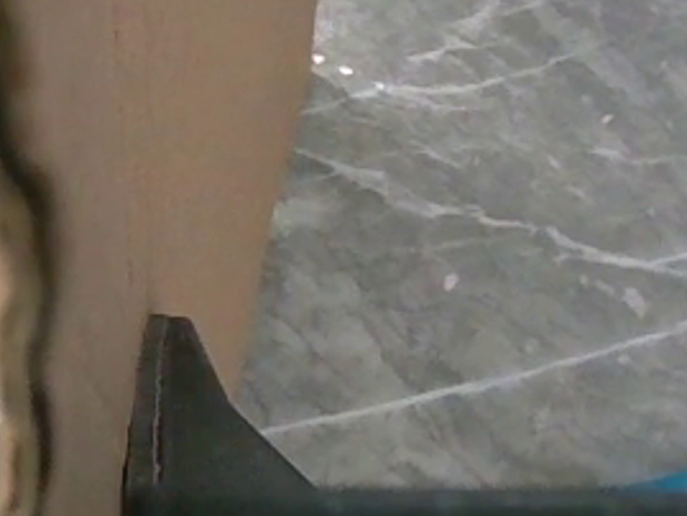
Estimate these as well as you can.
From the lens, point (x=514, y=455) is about 13.2 inches away.
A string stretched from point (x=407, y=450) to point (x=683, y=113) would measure 5.6 inches.
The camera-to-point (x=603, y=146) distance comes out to 14.5 inches.
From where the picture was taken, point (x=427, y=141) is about 14.7 inches away.
